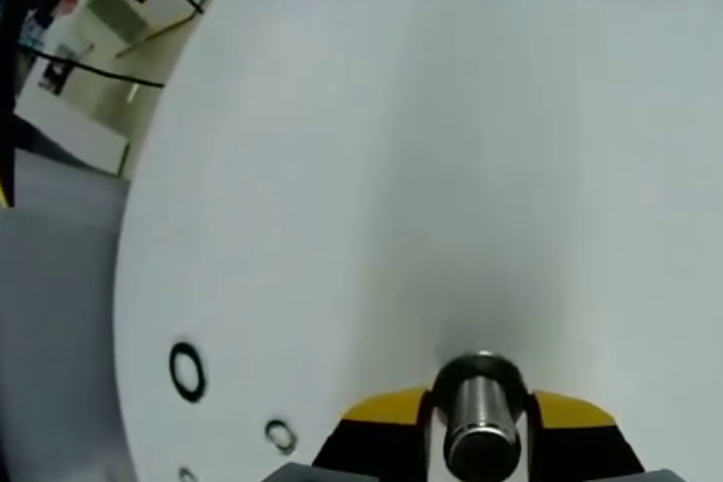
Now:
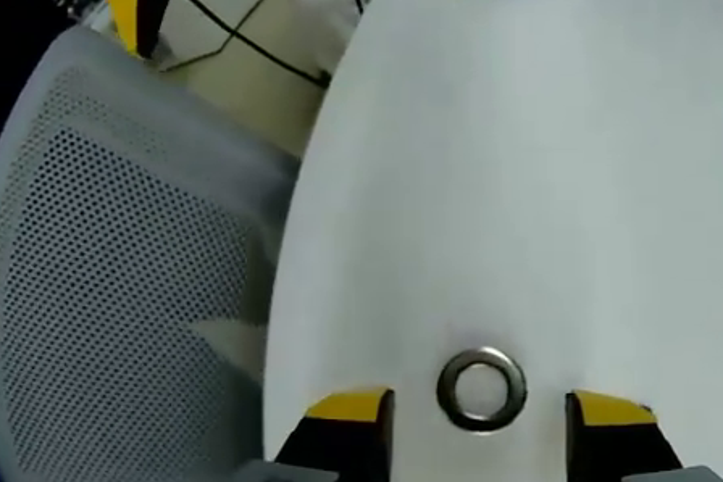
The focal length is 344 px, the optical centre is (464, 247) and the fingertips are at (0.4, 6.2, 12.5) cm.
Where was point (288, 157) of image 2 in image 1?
[125, 182]
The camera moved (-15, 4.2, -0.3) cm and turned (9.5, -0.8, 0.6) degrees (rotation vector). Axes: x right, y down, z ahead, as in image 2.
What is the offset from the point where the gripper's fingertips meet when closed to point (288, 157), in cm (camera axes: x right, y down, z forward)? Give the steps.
Match in image 1: (125, 182)
Lens distortion: too large to triangulate
Depth ≈ 18.2 cm
Right of the camera ≈ -10.6 cm
Down from the camera ≈ -5.4 cm
From the fingertips = (right, down, depth) - fingertips = (-10.6, -5.4, 18.2) - (0.4, 6.2, 12.5) = (-11.0, -11.6, 5.7) cm
If I closed now, would that point be between the fingertips? no
